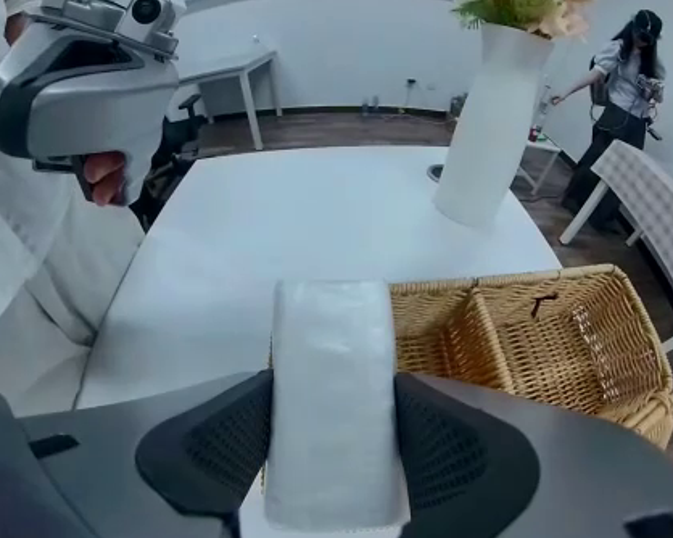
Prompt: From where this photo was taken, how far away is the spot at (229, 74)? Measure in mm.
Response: approx. 1302 mm

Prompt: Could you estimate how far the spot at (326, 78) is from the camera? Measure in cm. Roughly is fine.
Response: approx. 206 cm

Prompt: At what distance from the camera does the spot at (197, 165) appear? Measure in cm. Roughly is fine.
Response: approx. 43 cm

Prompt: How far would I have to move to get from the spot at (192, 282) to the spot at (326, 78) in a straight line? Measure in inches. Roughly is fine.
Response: approx. 104 in

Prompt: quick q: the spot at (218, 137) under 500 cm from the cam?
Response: yes

